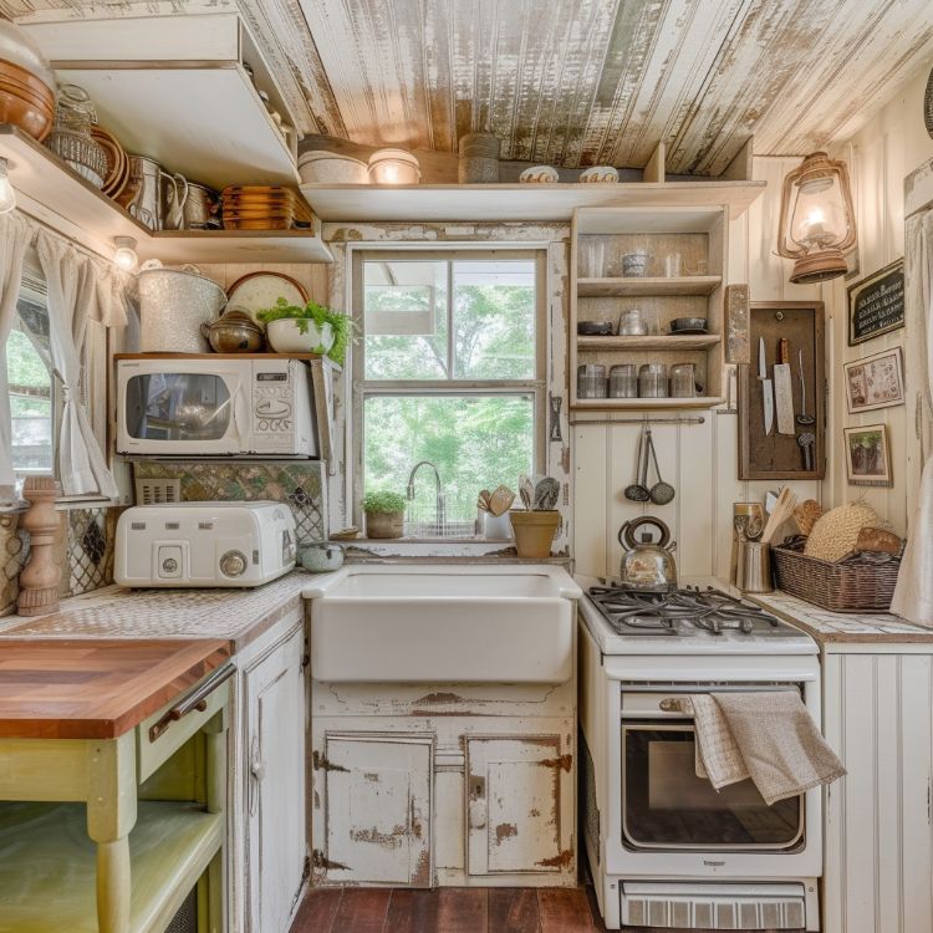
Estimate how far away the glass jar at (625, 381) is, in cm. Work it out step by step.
Endpoints: (623, 364), (623, 399)
Actual span ~ 13.9 cm
Span in the image = 399 - 364 = 35 px
Focal length ~ 590 px
Depth = focal length * actual span / span in the image = 590 * 13.9 / 35 = 234.3 cm
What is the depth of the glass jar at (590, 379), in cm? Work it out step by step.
Endpoints: (591, 363), (591, 399)
Actual span ~ 14.5 cm
Span in the image = 399 - 363 = 36 px
Depth = focal length * actual span / span in the image = 590 * 14.5 / 36 = 237.6 cm
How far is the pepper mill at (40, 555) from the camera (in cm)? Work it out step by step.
Endpoints: (43, 476), (36, 616)
Actual span ~ 38.0 cm
Span in the image = sqrt((43 - 36)**2 + (616 - 476)**2) = 140 px
Depth = focal length * actual span / span in the image = 590 * 38.0 / 140 = 160.1 cm
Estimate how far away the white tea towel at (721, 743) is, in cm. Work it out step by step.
Endpoints: (692, 698), (729, 786)
Actual span ~ 25.2 cm
Span in the image = sqrt((729 - 692)**2 + (786 - 698)**2) = 95 px
Depth = focal length * actual span / span in the image = 590 * 25.2 / 95 = 156.5 cm
